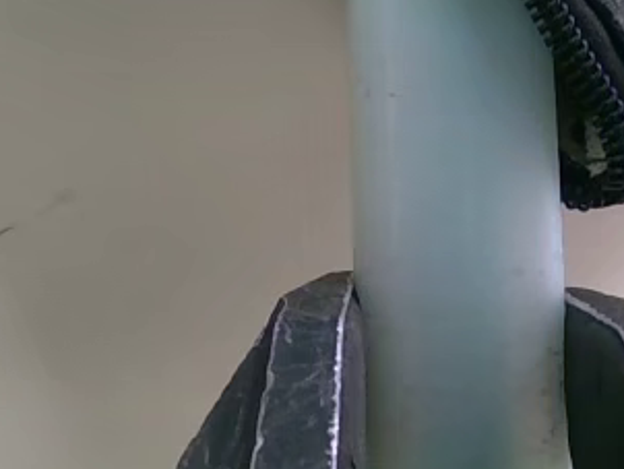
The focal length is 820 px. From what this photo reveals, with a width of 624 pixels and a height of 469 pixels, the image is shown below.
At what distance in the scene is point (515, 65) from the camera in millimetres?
93

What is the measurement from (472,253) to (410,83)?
2.0 cm

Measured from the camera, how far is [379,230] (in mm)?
92

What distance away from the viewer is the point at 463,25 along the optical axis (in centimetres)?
9.2

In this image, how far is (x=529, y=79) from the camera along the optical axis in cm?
9.3

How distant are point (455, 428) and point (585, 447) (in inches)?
0.55

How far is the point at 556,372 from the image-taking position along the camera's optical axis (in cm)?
8.9

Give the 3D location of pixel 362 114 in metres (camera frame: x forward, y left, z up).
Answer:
(0.095, -0.006, 0.014)

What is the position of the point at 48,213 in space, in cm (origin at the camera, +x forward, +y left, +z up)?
(12.1, 3.7, 0.3)

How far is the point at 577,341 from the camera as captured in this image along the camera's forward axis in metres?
0.086

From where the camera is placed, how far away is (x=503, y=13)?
0.306ft

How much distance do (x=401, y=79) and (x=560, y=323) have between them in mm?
33

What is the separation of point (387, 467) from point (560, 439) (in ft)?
0.064

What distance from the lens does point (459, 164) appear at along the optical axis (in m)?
0.090

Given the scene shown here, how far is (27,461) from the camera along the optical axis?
11.3 cm

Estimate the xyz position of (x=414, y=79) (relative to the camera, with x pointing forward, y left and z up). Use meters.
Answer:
(0.092, -0.012, 0.018)

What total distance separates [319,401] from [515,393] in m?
0.029
